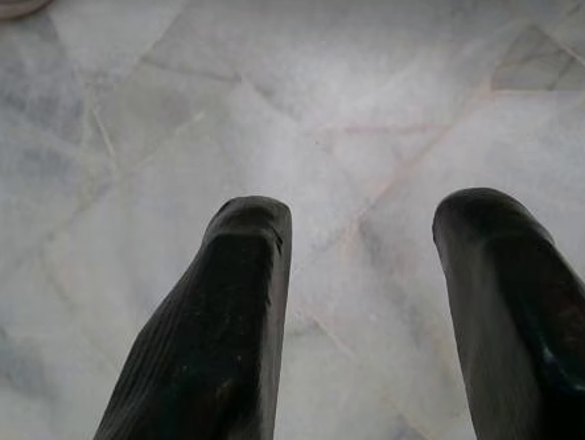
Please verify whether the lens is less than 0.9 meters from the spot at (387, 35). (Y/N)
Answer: Y
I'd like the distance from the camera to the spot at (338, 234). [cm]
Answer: The spot at (338, 234) sits about 66 centimeters away.
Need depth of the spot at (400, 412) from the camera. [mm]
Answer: Estimated at 627 millimeters.
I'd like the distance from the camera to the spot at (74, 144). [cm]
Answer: 76 centimeters, roughly.
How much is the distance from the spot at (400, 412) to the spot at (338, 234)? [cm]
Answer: Close to 22 centimeters.
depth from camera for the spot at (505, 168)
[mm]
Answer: Roughly 620 millimeters.
